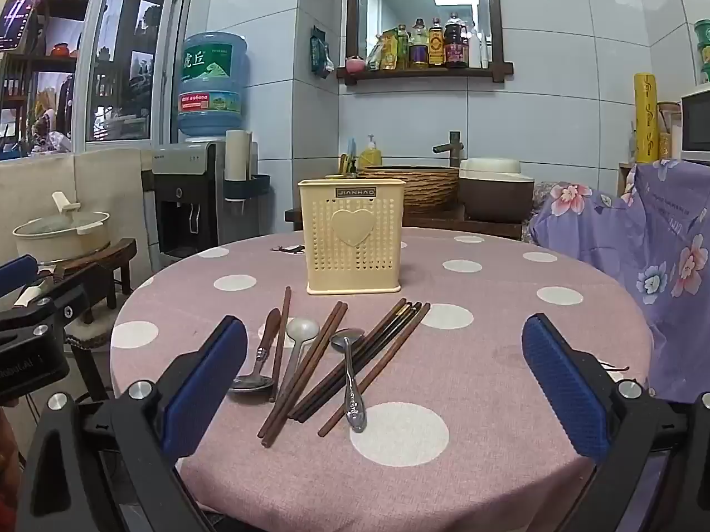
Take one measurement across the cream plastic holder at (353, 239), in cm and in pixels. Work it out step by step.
True size ≈ 12.9 cm
Edge pixels: (304, 236), (400, 236)
Size in the image = 400 - 304 = 96 px
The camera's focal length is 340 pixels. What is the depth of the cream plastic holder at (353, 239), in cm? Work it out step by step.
Distance from the camera = focal length × true size / size in the image = 340 × 12.9 / 96 = 45.7 cm
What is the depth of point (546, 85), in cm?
126.0
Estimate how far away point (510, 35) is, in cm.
126.0
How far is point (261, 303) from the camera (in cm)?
42.9
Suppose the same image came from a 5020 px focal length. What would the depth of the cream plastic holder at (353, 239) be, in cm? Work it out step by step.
Distance from the camera = focal length × true size / size in the image = 5020 × 12.9 / 96 = 674.6 cm
